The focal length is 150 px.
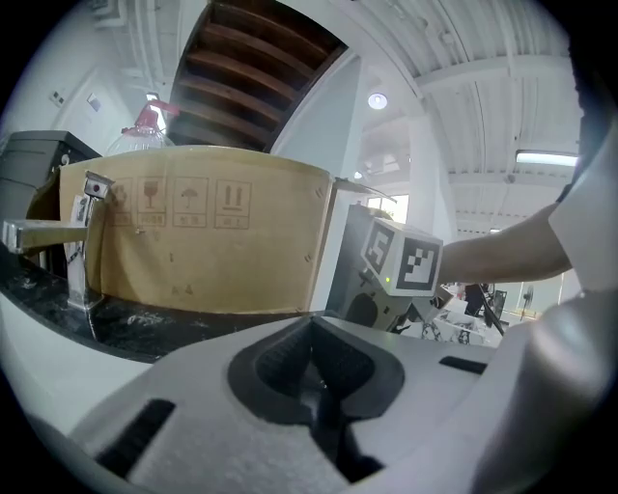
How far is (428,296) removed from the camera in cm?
13.1

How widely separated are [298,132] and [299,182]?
1397mm

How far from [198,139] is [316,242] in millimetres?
1920

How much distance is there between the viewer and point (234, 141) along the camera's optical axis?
1.37 meters

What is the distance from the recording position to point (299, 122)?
1279 millimetres

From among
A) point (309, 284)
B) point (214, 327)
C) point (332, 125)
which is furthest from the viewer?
point (332, 125)

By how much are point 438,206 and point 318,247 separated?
1.29 meters

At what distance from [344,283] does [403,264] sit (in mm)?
751

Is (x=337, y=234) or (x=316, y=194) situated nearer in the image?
(x=316, y=194)

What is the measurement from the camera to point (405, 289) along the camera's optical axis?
129mm

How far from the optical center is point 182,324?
5.99 inches

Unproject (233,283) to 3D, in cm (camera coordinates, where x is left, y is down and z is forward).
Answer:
(12.2, 6.1, 21.7)

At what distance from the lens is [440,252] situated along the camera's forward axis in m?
0.13

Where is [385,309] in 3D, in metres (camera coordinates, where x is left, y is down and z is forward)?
(-0.094, 0.078, 0.158)

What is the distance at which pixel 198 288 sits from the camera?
190 mm

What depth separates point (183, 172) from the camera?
0.477 ft

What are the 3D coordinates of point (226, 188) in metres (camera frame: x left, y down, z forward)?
(0.113, -0.079, 0.178)

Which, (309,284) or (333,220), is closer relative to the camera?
(309,284)

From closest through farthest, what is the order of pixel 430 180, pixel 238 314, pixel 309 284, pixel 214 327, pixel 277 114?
pixel 214 327 → pixel 238 314 → pixel 309 284 → pixel 430 180 → pixel 277 114

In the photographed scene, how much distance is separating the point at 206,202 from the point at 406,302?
276 mm

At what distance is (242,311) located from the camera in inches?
9.35

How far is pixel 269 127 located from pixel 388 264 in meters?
1.89

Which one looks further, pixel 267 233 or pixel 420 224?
pixel 420 224
